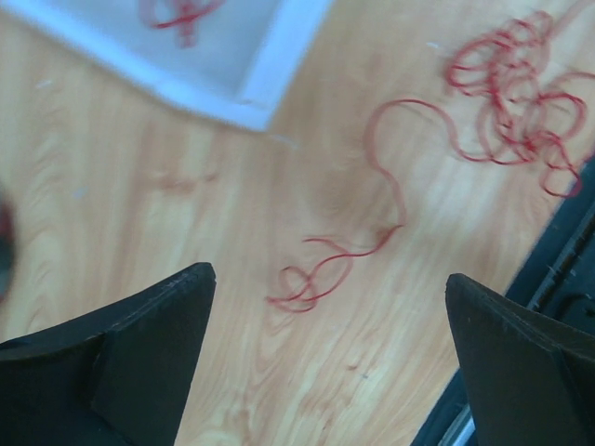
camera-to-point (18, 298) distance:
38.2 cm
camera depth of point (271, 149):
30.8 cm
measured depth of point (1, 258):
35.1 cm
range to point (143, 346):
9.9 cm
camera depth of point (305, 161):
30.8 cm
point (416, 340) z distance from camera:
34.6 cm
distance camera to point (348, 291):
33.9 cm
